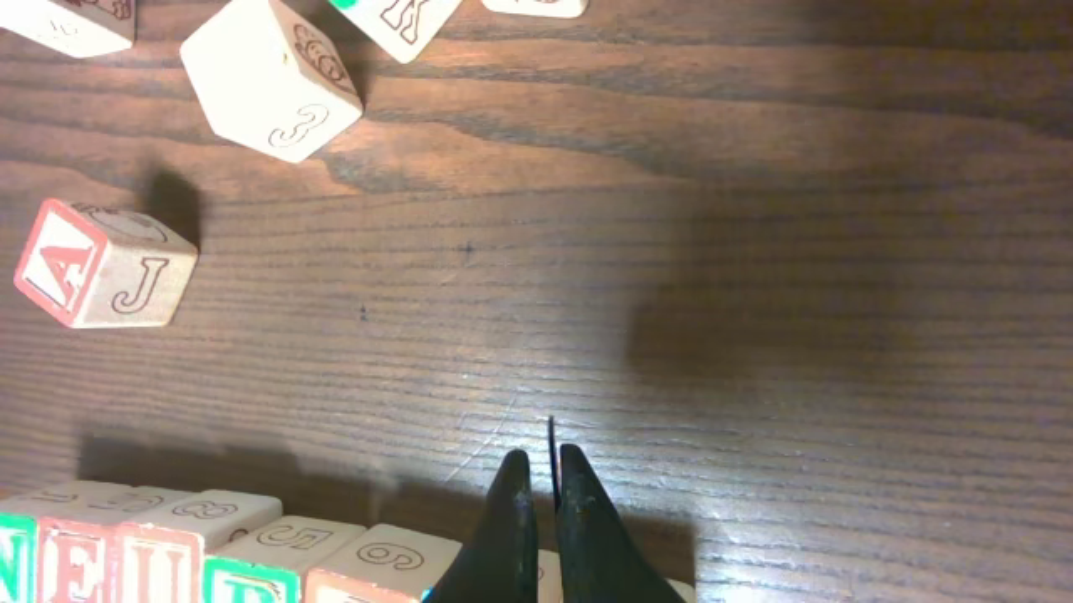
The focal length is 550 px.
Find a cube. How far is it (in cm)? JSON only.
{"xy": [106, 265], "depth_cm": 15.5}
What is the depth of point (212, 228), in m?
0.180
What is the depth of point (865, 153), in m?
0.125
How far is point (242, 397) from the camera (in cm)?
17.5
